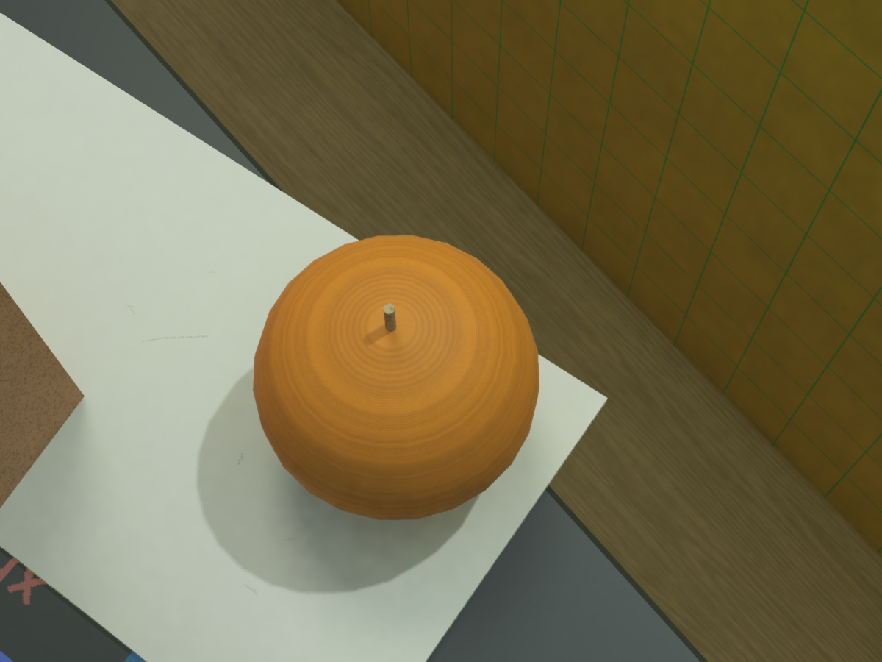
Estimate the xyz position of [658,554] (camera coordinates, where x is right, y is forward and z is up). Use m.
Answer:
(0.166, 1.047, -0.171)

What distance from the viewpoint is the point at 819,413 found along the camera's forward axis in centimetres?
97.5

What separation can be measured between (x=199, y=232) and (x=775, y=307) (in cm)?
61.1

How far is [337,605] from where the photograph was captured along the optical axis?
0.349m

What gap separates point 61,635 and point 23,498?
0.287 ft

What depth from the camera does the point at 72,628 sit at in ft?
0.926

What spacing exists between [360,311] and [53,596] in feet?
0.295

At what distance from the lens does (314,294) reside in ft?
1.042

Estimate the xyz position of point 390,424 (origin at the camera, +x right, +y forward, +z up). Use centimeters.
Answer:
(-1.1, 30.5, -2.1)

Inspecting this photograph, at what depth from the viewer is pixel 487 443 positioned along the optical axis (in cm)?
31.5

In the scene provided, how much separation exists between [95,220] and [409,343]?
13.0 cm

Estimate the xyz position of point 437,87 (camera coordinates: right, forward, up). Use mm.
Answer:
(-3, 1176, 209)

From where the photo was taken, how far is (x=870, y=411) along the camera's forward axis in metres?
0.910

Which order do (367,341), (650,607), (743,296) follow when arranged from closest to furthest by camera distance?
1. (367,341)
2. (650,607)
3. (743,296)

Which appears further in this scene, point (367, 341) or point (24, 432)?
point (24, 432)

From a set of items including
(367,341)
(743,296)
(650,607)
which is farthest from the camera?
(743,296)

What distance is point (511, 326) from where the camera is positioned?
12.61 inches

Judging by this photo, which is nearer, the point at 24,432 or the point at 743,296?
the point at 24,432

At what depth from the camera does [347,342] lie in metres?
0.308

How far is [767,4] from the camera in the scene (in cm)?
71.6

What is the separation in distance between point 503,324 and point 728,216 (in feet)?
2.002

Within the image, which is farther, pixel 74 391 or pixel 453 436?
pixel 74 391

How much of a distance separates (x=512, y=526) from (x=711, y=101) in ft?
1.720
